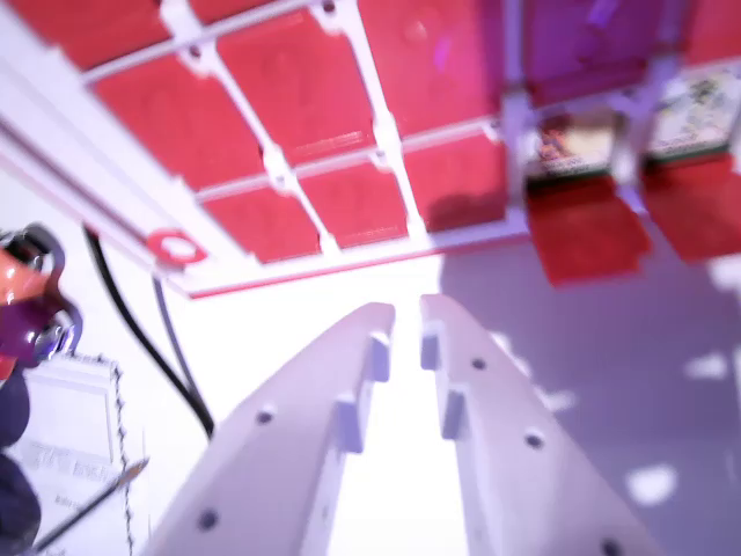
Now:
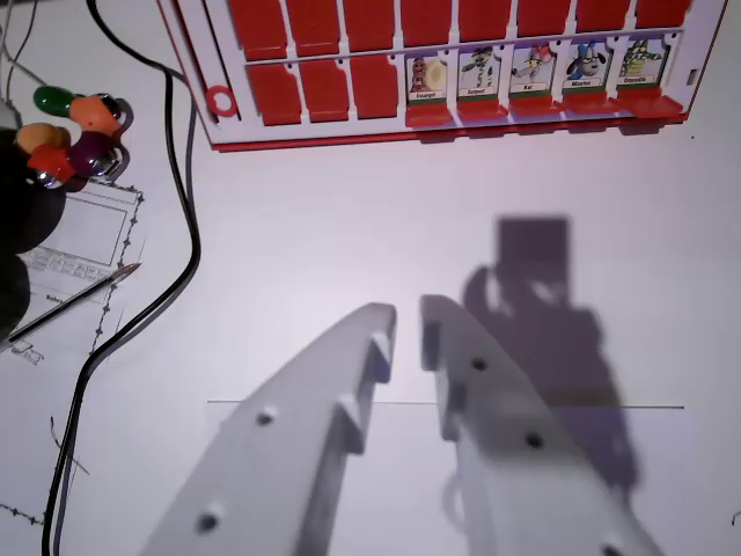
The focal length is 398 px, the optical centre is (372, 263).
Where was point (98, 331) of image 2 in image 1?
[130, 540]
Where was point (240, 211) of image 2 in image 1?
[260, 377]
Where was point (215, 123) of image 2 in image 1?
[182, 272]
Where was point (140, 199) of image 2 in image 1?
[118, 373]
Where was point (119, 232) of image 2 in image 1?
[107, 420]
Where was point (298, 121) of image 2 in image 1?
[317, 250]
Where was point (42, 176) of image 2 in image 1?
out of view
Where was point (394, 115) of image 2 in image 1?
[496, 212]
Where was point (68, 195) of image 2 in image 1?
[27, 372]
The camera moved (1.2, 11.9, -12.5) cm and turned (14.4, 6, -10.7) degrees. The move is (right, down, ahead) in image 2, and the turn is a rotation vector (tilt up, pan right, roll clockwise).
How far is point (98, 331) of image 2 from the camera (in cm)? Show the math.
Same point in image 1: (130, 540)
Lens distortion: small
Corrected for the turn = (130, 540) rotated by (-14.4, -6, 10.7) degrees = (-81, 684)
Shift in y = 684 − 331 = 353 px
Pixels from centre = 684 − 263 = 421 px
Depth = (focal length × move down − pixels from centre × move ahead) ÷ shift = (398 × 11.9 − 421 × (-12.5)) ÷ 353 = (4736.2 − (-5262.5)) ÷ 353 = 9998.7 ÷ 353 = 28.3 cm
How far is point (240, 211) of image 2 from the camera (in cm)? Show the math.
Same point in image 1: (260, 377)
Lens distortion: small
Corrected for the turn = (260, 377) rotated by (-14.4, -6, 10.7) degrees = (166, 471)
Shift in y = 471 − 211 = 260 px
Pixels from centre = 471 − 263 = 208 px
Depth = (focal length × move down − pixels from centre × move ahead) ÷ shift = (398 × 11.9 − 208 × (-12.5)) ÷ 260 = (4736.2 − (-2600)) ÷ 260 = 7336.2 ÷ 260 = 28.2 cm
